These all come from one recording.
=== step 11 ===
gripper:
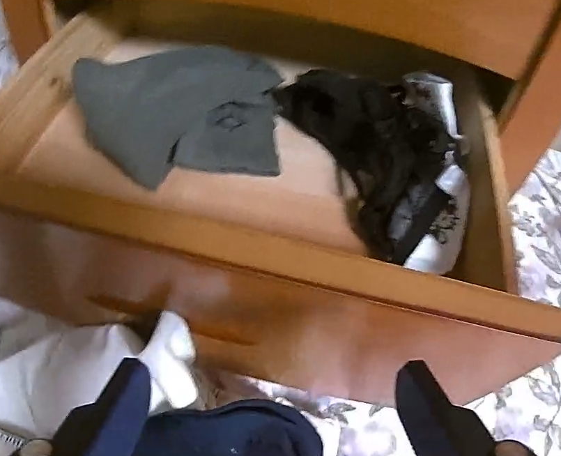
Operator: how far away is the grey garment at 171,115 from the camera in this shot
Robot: Roughly 28.4 cm.
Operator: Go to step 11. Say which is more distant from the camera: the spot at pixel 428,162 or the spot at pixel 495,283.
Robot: The spot at pixel 428,162.
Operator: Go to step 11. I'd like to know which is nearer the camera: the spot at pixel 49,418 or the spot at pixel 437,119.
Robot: It looks like the spot at pixel 49,418 is nearer.
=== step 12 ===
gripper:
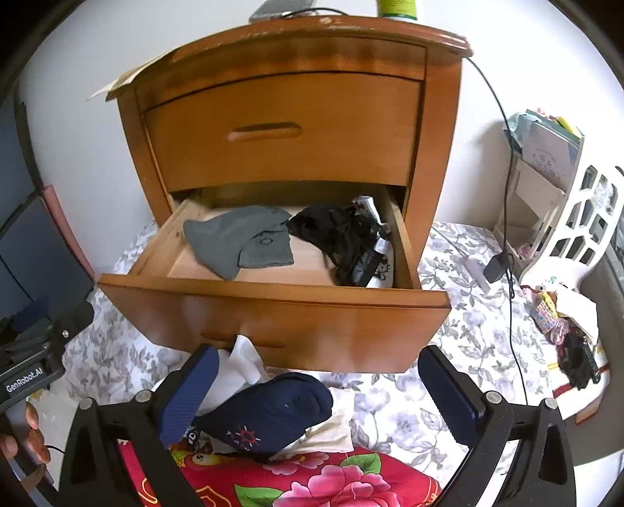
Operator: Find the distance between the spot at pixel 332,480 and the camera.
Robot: Roughly 16.9 cm from the viewpoint.
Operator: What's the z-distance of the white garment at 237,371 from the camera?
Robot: I'd say 22.3 cm.
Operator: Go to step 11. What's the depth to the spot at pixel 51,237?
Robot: Looks like 17.4 cm.
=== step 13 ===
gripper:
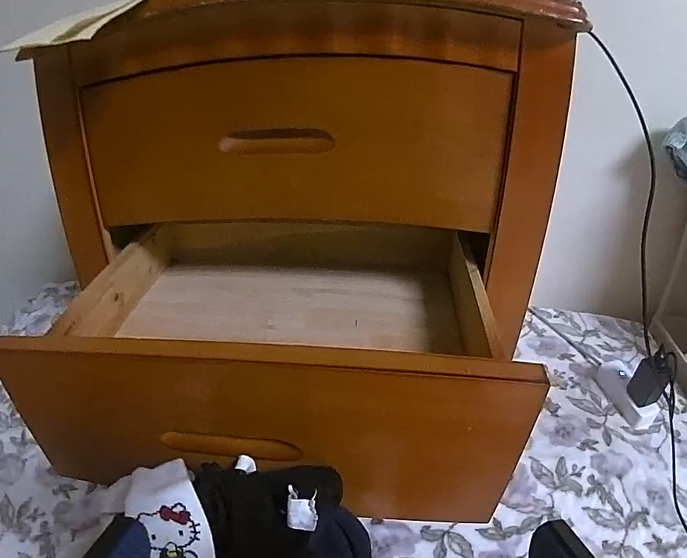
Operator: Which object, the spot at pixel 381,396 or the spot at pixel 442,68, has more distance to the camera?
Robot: The spot at pixel 442,68, by depth.
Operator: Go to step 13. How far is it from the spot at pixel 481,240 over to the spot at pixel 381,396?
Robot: 23.7 cm
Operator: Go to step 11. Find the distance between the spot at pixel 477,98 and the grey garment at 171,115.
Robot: 23.3 cm or so.
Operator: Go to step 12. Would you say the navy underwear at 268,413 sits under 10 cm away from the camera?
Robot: no
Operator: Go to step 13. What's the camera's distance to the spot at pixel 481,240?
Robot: Around 42.6 cm.
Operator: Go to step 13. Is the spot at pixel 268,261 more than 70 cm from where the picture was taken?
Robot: no
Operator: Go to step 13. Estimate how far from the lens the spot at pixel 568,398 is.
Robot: 58.0 cm from the camera.
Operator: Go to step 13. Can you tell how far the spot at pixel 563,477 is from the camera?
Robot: The spot at pixel 563,477 sits about 46.2 cm away.
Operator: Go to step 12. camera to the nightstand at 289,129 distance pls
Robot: Estimated at 25.6 cm.
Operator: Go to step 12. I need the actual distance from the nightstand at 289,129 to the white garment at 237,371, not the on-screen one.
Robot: Roughly 28.4 cm in a straight line.
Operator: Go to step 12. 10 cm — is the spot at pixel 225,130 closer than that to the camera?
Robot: no
